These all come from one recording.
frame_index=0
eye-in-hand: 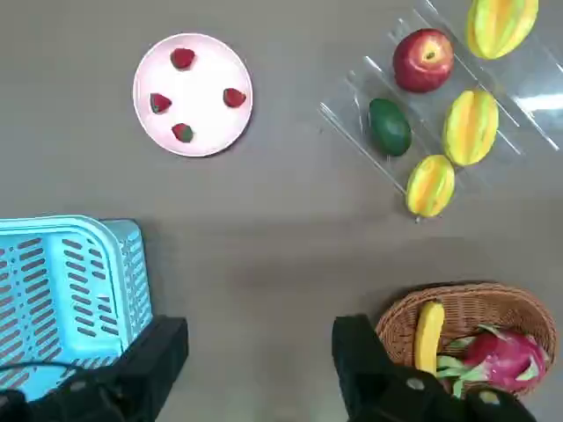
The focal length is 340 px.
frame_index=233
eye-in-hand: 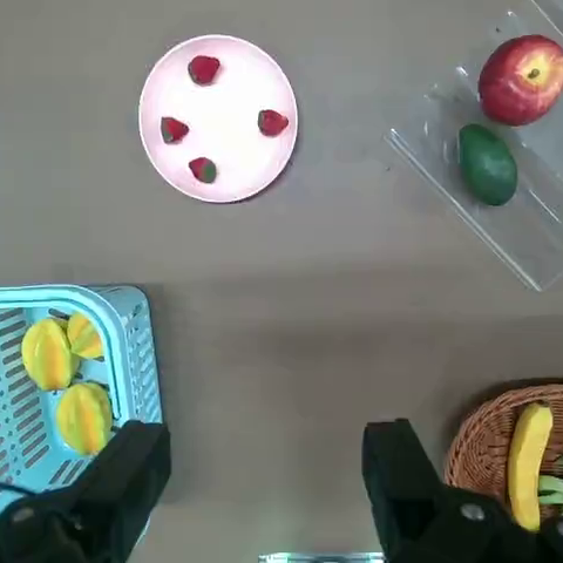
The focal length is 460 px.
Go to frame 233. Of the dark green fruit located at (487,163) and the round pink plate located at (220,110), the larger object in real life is the round pink plate.
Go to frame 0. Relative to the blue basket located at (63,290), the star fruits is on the right in the image.
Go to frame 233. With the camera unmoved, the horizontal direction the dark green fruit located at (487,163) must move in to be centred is left.
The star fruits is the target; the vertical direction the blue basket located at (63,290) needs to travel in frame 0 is up.
